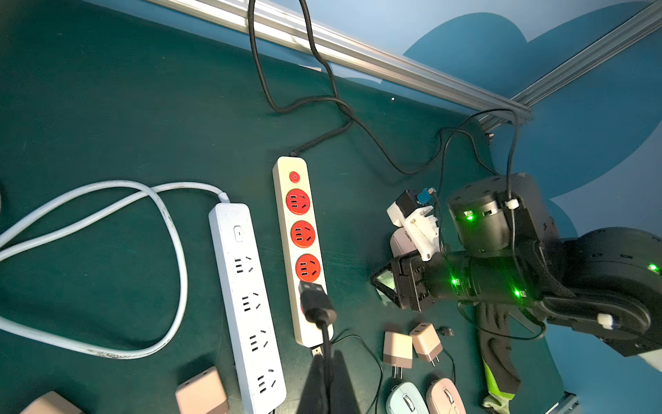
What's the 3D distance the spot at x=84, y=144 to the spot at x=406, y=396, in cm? 51.1
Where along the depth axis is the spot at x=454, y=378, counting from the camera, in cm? 41.8
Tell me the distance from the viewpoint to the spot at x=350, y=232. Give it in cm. 39.0
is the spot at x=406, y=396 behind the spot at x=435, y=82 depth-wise no
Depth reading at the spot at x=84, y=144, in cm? 26.0
